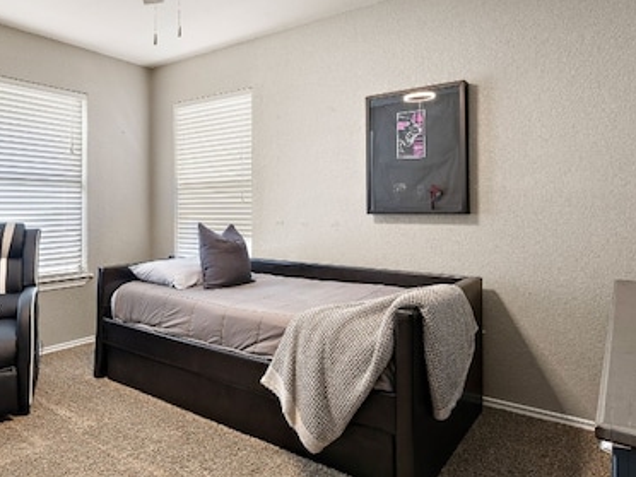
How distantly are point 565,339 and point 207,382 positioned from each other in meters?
2.04

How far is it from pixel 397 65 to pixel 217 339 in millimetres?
2185

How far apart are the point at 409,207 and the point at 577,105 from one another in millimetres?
1092

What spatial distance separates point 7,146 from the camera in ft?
11.3

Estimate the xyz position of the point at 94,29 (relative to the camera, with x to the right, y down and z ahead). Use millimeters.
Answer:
(-1832, -1709, 3485)

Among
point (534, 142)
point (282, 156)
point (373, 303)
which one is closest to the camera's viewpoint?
point (373, 303)

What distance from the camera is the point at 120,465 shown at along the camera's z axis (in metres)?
2.17

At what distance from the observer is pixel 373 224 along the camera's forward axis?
340 cm

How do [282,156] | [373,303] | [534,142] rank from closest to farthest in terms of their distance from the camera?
[373,303]
[534,142]
[282,156]

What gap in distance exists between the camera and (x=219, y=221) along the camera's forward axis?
4.24 metres

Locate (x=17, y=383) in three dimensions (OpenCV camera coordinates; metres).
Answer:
(-1.72, 0.83, 2.49)

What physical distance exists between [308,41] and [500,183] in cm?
181

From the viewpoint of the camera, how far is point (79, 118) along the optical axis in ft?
13.0

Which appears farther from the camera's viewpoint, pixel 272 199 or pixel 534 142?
pixel 272 199

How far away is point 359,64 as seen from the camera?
3372mm

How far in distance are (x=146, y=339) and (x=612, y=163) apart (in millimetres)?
2918

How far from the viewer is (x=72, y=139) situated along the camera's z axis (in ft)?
12.9

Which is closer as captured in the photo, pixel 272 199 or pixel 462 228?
pixel 462 228

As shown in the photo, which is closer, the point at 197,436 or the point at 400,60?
the point at 197,436

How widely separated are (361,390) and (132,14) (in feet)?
10.0

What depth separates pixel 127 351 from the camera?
10.2ft

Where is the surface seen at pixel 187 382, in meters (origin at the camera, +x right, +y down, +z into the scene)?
(-0.81, 0.87, 2.77)

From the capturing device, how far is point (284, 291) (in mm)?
3083
